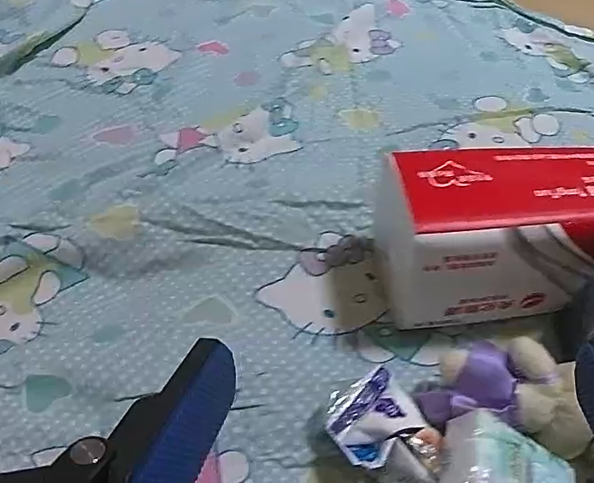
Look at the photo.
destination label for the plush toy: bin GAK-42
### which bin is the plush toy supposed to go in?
it should go in bin GAK-42.

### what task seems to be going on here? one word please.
tidying

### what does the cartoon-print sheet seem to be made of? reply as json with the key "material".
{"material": "fabric"}

### Looking at this photo, what's the depth of the small plush toy @ (x=498, y=379)?
23.1 centimetres

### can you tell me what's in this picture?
a red and white package, a small plush toy and a couple of shiny wrapped items are lying on a light blue cartoon-print sheet, with parts of a gripper at the edges.

### distance the blue cartoon-print sheet @ (x=98, y=208) and the small plush toy @ (x=498, y=379)
26.3 centimetres

